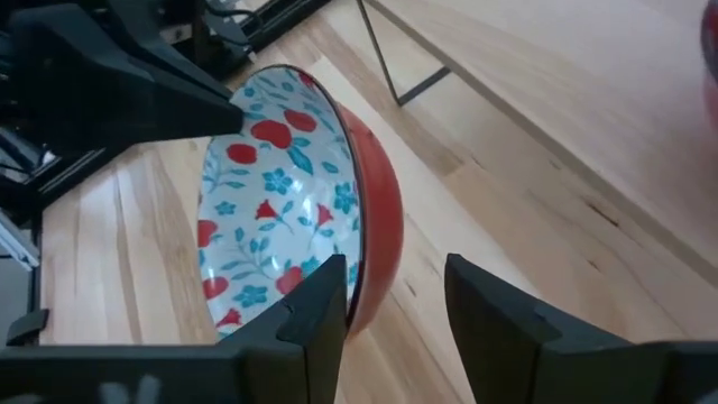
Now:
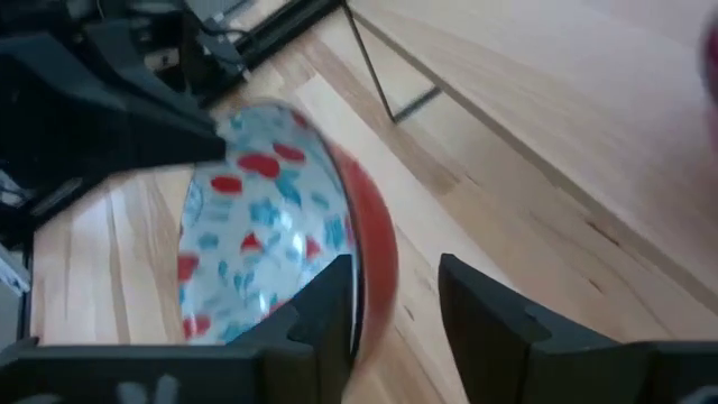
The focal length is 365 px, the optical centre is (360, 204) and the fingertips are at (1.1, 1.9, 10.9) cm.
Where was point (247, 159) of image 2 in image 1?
[260, 128]
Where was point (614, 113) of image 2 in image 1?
[617, 91]
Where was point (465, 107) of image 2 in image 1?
[470, 85]
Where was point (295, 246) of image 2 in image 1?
[307, 211]
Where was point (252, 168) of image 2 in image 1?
[265, 137]
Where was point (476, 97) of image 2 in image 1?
[482, 75]
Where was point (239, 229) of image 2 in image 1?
[254, 196]
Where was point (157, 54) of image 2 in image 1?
[171, 29]
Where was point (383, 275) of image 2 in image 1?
[387, 242]
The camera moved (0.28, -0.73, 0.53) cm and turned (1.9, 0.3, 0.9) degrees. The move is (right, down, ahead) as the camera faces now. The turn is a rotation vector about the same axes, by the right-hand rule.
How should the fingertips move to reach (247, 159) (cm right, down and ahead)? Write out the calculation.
Match in image 1: (260, 128)
Lens distortion: small, but the point shifts too little to triangulate reliably
Depth by eye ≈ 15.4 cm
Right of the camera = (x - centre x) · depth / focal length = (247 - 360) · 15.4 / 365 = -4.8 cm
Down from the camera = (y - centre y) · depth / focal length = (159 - 204) · 15.4 / 365 = -1.9 cm
Offset = (right, down, depth) - fingertips = (-4.8, -1.9, 15.4) - (1.1, 1.9, 10.9) = (-5.9, -3.8, 4.5) cm
If I closed now, would that point be between the fingertips? no
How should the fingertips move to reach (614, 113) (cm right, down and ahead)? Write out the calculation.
Match in image 1: (617, 91)
Lens distortion: small, but the point shifts too little to triangulate reliably
Depth by eye ≈ 17.0 cm
Right of the camera ≈ 12.0 cm
Down from the camera ≈ -4.3 cm
Offset = (right, down, depth) - fingertips = (12.0, -4.3, 17.0) - (1.1, 1.9, 10.9) = (10.9, -6.2, 6.1) cm
If I closed now, would that point be between the fingertips? no
